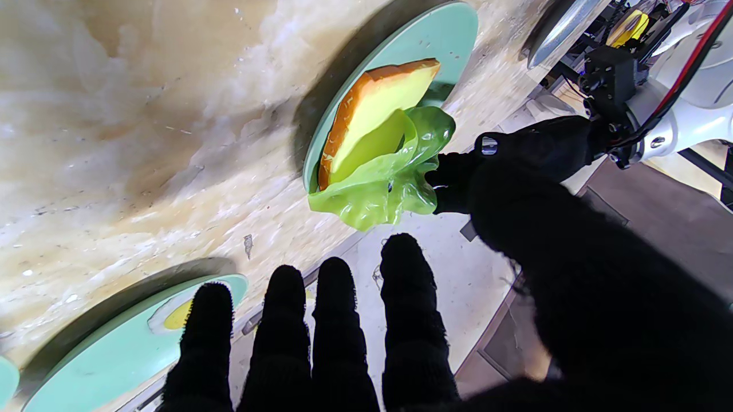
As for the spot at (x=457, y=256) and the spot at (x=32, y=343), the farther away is the spot at (x=457, y=256).
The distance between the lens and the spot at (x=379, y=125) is 24.5 cm.
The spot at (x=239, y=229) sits 26.2 cm from the camera.
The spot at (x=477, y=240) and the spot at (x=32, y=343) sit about 72.3 cm from each other.
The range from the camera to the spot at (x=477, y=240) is 72.3 cm.
